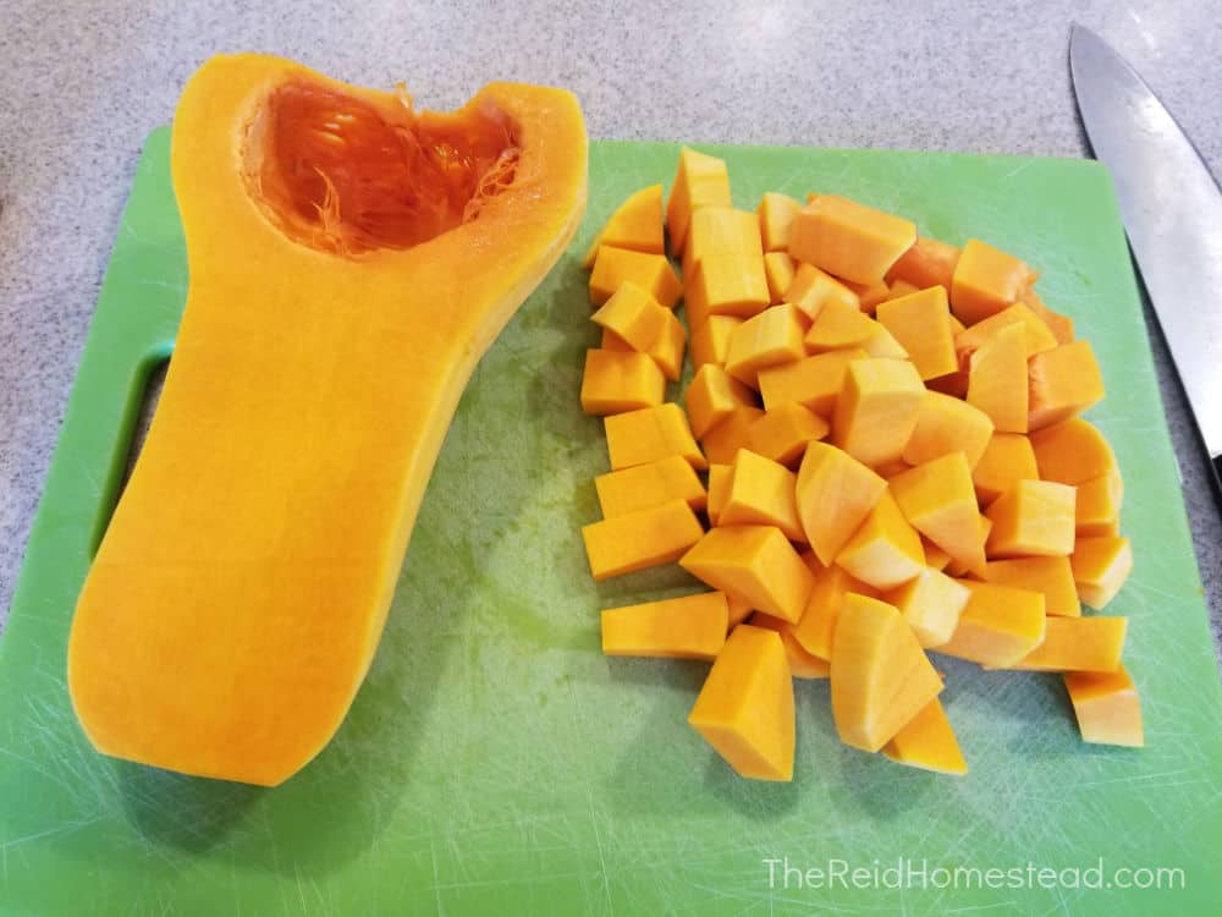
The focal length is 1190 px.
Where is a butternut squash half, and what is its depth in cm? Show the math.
Location: (308, 397)
Endpoints: (166, 764), (411, 104)
Apparent span = sqrt((411 - 166)^2 + (764 - 104)^2) = 704 px
True span ≈ 19.0 cm
Distance = focal length * true span / apparent span = 1190 * 19.0 / 704 = 32.1 cm
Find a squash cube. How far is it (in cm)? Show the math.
Location: (749, 706)
Endpoints: (743, 625), (755, 779)
Apparent span = sqrt((755 - 743)^2 + (779 - 625)^2) = 154 px
True span ≈ 4.5 cm
Distance = focal length * true span / apparent span = 1190 * 4.5 / 154 = 34.8 cm
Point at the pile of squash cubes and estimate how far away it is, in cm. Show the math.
Location: (849, 472)
Endpoints: (629, 198), (1089, 741)
Apparent span = sqrt((1089 - 629)^2 + (741 - 198)^2) = 712 px
True span ≈ 22.0 cm
Distance = focal length * true span / apparent span = 1190 * 22.0 / 712 = 36.8 cm
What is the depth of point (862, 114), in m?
0.474
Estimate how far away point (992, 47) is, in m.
0.493
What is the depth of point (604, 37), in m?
0.488
